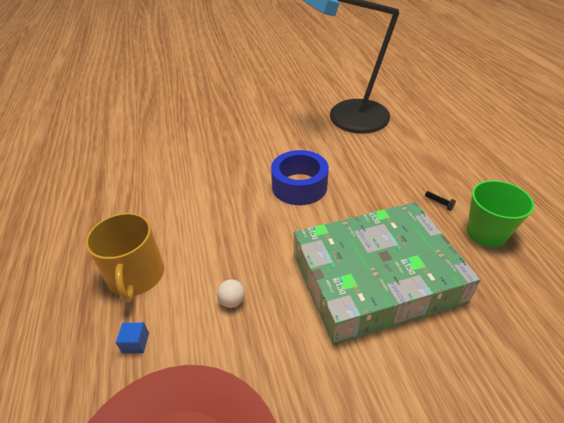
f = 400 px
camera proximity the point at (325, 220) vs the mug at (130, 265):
mug at (130, 265)
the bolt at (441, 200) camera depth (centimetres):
72.2
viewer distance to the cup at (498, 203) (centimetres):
67.1
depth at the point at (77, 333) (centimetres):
56.4
